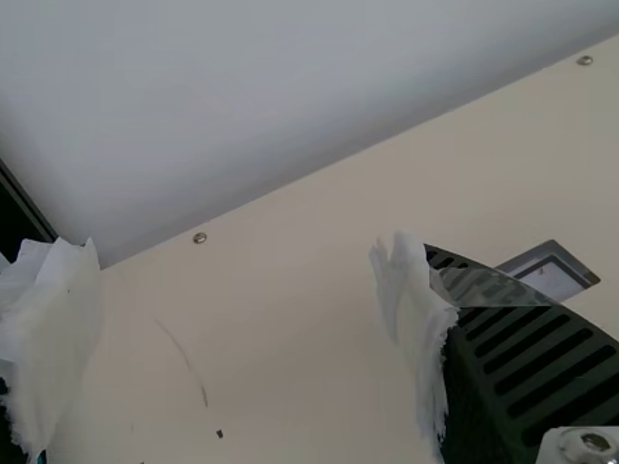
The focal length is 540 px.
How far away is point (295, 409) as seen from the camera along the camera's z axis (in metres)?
0.38

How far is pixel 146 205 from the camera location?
0.56m

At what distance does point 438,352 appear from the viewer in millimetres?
98

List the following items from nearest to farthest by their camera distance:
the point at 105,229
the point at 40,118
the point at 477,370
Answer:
the point at 477,370, the point at 40,118, the point at 105,229

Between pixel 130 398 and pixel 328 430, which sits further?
pixel 130 398

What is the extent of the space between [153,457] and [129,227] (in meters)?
0.27

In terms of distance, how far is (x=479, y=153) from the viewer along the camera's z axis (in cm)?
53.2

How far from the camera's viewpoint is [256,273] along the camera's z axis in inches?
18.74

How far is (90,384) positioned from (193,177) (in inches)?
9.29

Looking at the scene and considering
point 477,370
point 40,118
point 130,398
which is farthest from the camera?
point 40,118

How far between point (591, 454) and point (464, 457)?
0.093 feet

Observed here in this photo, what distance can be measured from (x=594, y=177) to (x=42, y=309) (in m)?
0.49

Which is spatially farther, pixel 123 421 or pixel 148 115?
pixel 148 115

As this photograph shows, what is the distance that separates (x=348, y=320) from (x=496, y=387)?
34.3 centimetres

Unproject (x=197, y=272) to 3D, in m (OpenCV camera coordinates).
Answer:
(-0.104, 0.037, 0.491)

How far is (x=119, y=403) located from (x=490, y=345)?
0.38m

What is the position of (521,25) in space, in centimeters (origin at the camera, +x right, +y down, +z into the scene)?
(23.3, -22.7, 62.0)

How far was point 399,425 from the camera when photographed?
357 millimetres

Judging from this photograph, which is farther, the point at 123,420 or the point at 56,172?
the point at 56,172

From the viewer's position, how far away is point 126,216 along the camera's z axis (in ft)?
1.84

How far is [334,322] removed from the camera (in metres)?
0.42

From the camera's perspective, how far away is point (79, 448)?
0.39 metres

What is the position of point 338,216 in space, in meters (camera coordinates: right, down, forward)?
(0.026, -0.014, 0.508)
